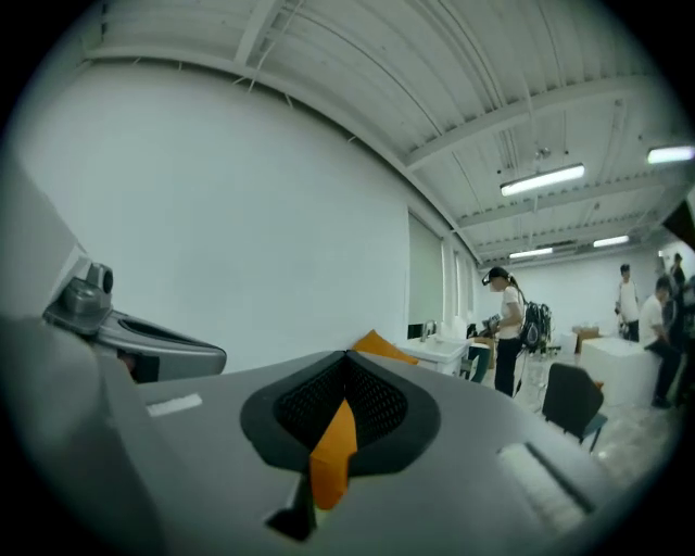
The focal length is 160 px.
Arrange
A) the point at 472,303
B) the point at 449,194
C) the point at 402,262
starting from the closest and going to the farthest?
the point at 402,262, the point at 449,194, the point at 472,303

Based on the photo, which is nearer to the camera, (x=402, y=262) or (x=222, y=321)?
(x=222, y=321)

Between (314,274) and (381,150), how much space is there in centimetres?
143.7

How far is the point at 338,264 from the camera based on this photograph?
1.122m

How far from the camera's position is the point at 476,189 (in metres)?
1.865

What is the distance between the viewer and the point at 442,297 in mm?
2595

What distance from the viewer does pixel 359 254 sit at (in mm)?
1258

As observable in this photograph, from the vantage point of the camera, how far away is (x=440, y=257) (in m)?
2.717

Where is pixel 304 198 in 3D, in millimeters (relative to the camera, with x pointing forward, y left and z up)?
(1014, 285, 499)

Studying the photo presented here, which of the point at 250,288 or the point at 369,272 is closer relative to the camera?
the point at 250,288

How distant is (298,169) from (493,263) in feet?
16.623

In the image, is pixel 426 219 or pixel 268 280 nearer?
pixel 268 280

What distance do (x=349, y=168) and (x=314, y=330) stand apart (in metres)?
1.338

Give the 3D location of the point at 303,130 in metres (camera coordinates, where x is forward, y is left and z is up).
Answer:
(1.051, 0.354, 1.148)

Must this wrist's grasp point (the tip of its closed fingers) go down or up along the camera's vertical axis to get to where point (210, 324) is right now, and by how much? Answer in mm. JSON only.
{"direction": "down", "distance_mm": 187}

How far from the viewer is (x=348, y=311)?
3.707 feet

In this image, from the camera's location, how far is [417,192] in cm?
211.2

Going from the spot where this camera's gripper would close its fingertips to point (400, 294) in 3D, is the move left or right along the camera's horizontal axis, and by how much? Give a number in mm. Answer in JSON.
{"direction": "right", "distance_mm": 513}

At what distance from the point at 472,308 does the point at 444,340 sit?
2.704 m

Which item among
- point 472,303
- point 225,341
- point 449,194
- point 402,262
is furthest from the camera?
point 472,303

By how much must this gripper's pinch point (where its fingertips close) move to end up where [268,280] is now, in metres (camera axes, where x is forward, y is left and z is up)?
(0.723, 0.415, 0.013)

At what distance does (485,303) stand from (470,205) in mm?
2692

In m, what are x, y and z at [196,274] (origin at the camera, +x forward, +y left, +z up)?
(0.605, 0.707, -0.004)

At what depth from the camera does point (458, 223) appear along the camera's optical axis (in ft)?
8.766

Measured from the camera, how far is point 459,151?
4.503 ft

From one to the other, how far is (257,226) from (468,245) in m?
4.055

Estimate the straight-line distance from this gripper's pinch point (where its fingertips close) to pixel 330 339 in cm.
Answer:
99.3
